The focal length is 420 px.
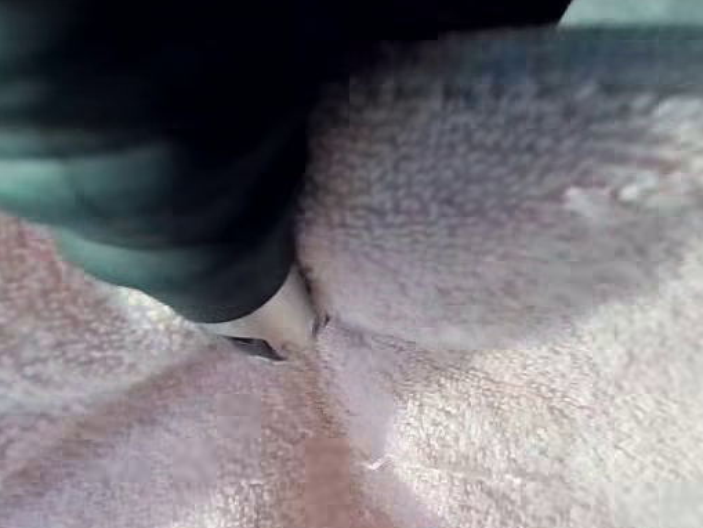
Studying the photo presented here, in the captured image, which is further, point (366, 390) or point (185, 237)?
point (366, 390)

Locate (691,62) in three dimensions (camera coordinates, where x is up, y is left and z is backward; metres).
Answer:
(0.041, -0.069, -0.090)

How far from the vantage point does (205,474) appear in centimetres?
9.8

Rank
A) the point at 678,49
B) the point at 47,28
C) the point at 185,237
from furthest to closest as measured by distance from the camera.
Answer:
1. the point at 678,49
2. the point at 185,237
3. the point at 47,28

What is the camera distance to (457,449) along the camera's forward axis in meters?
0.104

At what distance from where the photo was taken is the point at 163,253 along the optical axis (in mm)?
67

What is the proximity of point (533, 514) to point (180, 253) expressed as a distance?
106 millimetres

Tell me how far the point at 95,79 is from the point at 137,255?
0.100 feet

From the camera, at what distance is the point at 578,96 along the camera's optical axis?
0.327 ft

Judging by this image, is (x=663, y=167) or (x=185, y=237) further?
(x=663, y=167)

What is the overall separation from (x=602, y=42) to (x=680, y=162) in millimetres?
36

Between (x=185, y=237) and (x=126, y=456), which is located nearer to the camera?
(x=185, y=237)

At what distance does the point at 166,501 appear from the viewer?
0.319 ft

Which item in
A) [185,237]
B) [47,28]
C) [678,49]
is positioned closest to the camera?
[47,28]

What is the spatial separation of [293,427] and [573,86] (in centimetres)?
10.2

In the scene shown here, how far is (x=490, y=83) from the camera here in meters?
0.098

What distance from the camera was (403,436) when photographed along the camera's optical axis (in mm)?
105

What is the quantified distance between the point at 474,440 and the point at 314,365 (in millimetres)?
44

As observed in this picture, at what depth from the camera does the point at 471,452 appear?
0.103 m

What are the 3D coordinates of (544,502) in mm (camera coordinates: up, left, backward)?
(-60, -49, -102)

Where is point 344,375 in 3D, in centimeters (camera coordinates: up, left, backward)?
(-2.8, 0.2, -10.3)

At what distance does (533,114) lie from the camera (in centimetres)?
10.4

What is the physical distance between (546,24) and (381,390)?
0.081 meters
